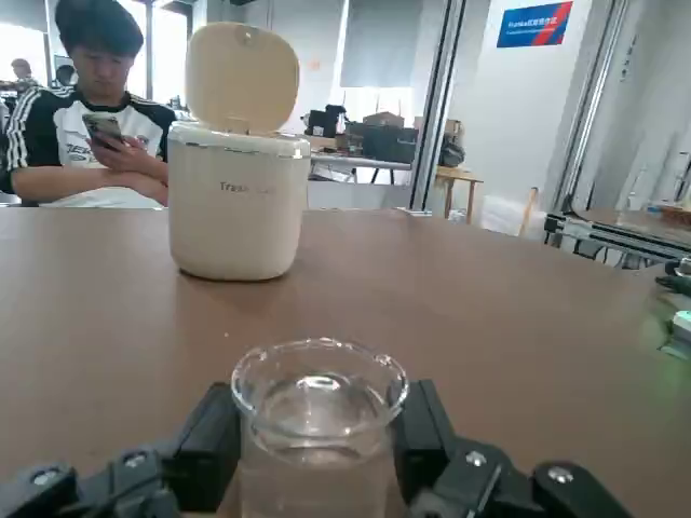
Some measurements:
> how far away is the surface at (143, 324) from the surface at (168, 412)
Use metres. Number only.
0.106
> Of the two, the surface at (168, 412) and the surface at (490, 110), which one is farther back?
surface at (490, 110)
> Checking: how far is the surface at (95, 217) from my camera right now in metres? Number only.
0.543
> Is the surface at (391, 148) more than 4 metres from where the picture was taken? Reply YES or NO.
NO
> What's the front-to-back distance from the surface at (143, 324) to the surface at (519, 208), relative to the camera in metres? Number only.
3.221
> Where along the depth axis is the surface at (336, 301), counting from the camera in metres? Number only.
0.389
